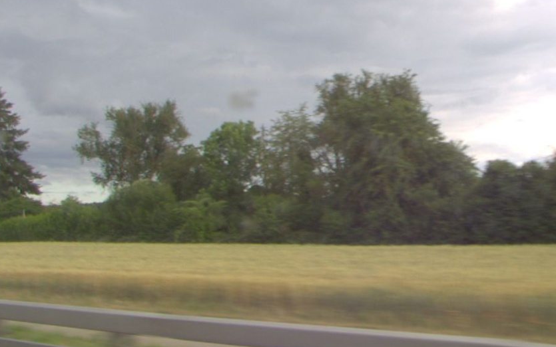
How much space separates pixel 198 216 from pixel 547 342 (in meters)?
43.0

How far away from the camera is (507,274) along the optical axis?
650 inches

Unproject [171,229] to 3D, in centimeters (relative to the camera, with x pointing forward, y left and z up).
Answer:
(5551, 843, -449)

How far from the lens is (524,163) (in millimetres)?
36727

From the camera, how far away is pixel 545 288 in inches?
508

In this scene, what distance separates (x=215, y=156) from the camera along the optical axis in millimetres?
60606

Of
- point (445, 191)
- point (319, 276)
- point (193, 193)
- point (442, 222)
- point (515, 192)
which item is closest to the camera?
point (319, 276)

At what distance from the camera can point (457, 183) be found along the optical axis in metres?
42.4

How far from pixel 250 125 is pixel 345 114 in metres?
18.2

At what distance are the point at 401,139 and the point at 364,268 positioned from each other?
22698mm

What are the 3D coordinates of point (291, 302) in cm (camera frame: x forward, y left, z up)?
(1702, -36, -322)

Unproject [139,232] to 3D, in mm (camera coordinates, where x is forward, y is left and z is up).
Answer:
(58266, 11452, -4882)

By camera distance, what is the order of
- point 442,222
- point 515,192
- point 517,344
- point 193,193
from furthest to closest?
point 193,193
point 442,222
point 515,192
point 517,344

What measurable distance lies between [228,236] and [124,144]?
33425mm

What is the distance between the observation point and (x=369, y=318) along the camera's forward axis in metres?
14.5

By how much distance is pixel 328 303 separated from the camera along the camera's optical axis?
16105mm

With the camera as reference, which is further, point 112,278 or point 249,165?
point 249,165

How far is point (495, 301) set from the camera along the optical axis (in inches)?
521

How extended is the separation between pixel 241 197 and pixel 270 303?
43.5m

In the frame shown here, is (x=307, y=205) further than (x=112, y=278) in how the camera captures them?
Yes

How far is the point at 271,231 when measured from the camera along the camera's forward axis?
46911 millimetres

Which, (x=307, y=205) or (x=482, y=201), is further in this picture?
(x=307, y=205)

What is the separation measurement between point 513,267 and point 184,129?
64.0 m
